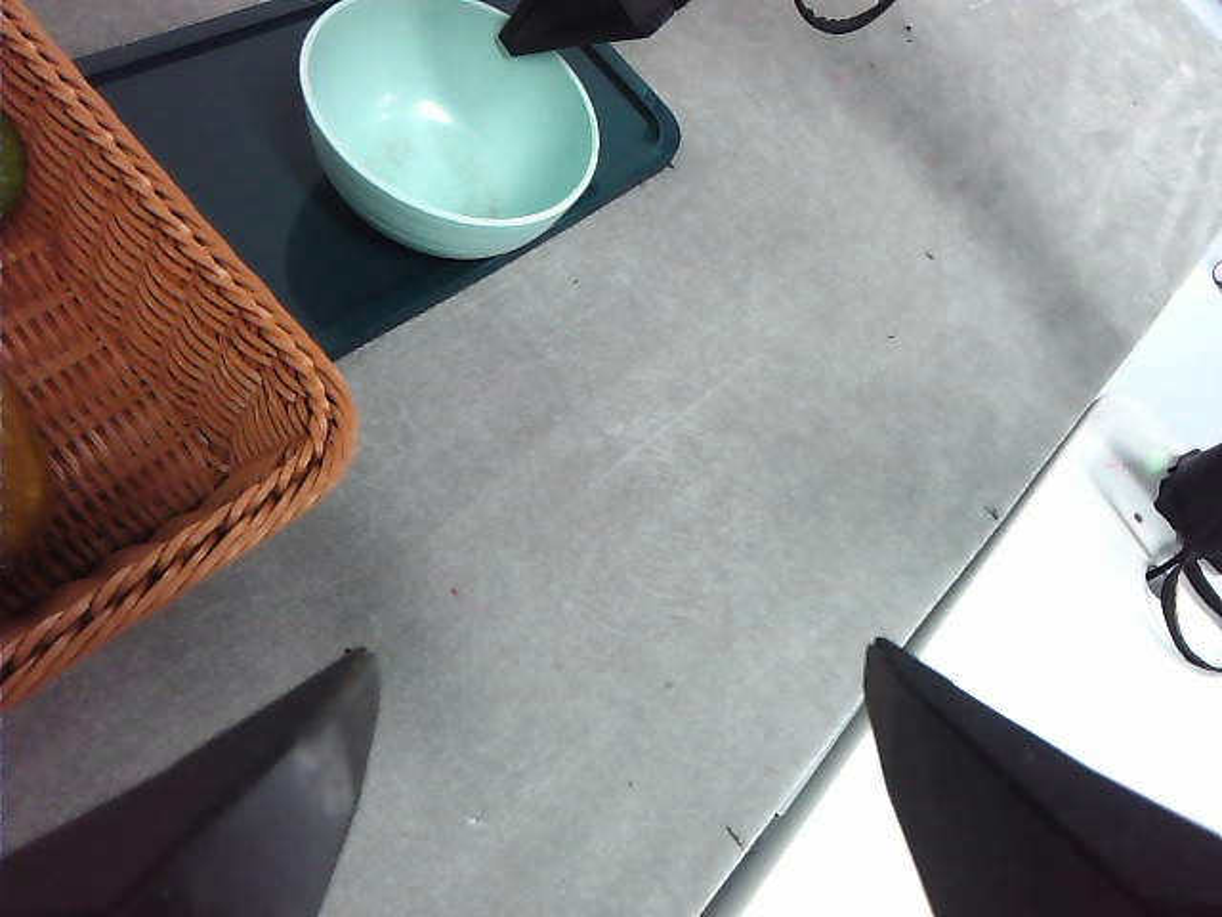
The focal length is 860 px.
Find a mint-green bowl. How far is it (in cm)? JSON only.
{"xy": [461, 144], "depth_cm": 40.8}
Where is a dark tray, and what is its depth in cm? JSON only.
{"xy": [210, 96], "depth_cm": 37.5}
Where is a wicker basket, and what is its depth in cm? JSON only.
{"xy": [197, 421], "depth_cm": 30.8}
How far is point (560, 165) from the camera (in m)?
0.381
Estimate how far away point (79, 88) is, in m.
0.289
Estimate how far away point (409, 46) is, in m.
0.384
